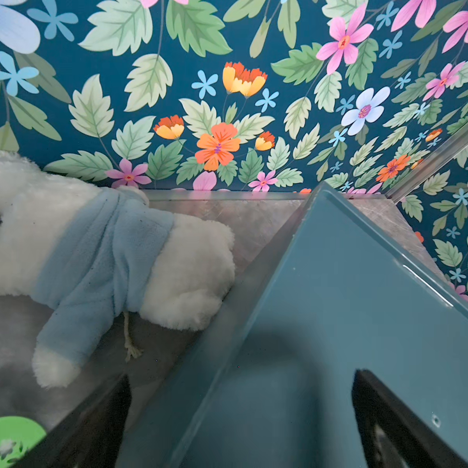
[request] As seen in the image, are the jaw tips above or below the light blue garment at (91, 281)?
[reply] below
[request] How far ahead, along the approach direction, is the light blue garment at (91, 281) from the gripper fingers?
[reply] 0.122 m
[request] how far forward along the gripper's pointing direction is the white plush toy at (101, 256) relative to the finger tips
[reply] 0.135 m
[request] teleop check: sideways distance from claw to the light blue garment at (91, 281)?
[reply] 0.134 m left
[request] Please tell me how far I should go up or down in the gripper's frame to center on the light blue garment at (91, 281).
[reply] 0.047 m down
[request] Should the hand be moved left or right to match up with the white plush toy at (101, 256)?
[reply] left
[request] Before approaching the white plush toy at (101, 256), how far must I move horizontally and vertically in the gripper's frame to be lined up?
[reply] 0.127 m left / 0.030 m down
